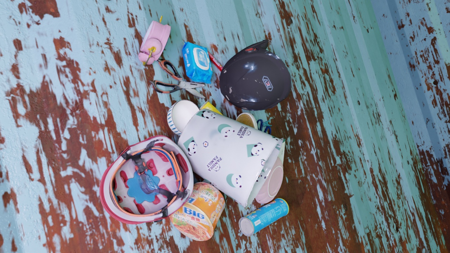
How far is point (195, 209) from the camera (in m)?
0.902
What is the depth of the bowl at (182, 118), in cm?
103.3
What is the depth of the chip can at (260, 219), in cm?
117.9
